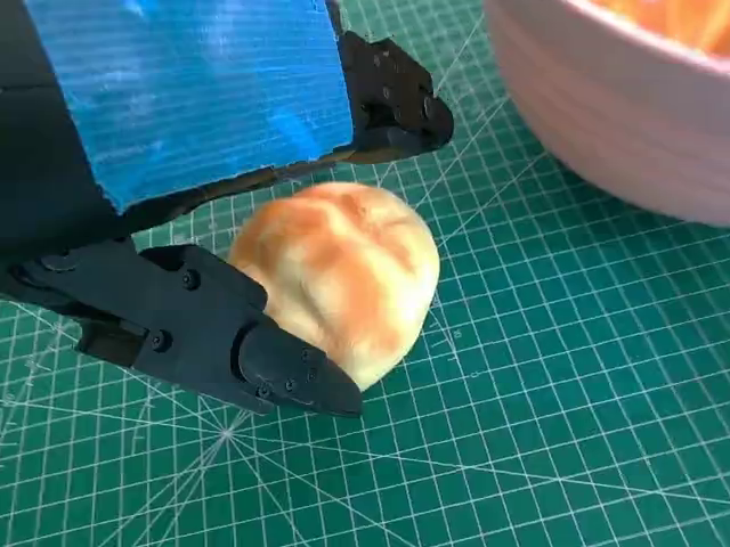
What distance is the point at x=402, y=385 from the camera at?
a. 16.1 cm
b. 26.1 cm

a. 16.1 cm

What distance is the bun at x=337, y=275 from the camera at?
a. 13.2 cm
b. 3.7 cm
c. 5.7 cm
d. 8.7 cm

a. 13.2 cm

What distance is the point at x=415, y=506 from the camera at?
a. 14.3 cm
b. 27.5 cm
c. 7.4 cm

a. 14.3 cm

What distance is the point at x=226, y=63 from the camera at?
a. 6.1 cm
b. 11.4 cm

a. 6.1 cm

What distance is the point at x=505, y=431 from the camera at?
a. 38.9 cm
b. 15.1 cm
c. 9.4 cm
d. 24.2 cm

b. 15.1 cm

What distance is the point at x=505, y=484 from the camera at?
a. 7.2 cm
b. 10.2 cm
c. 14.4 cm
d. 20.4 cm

c. 14.4 cm

